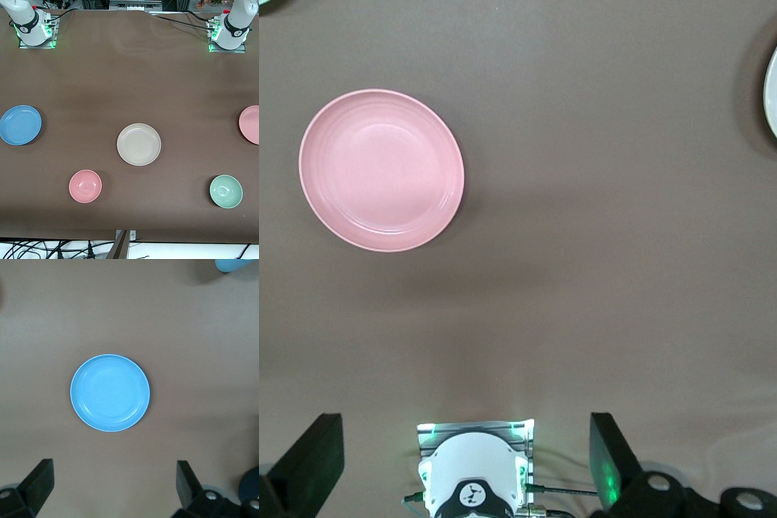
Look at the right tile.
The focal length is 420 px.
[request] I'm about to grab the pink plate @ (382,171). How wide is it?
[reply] Roughly 20.0cm.
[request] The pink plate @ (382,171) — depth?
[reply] Roughly 52.8cm.
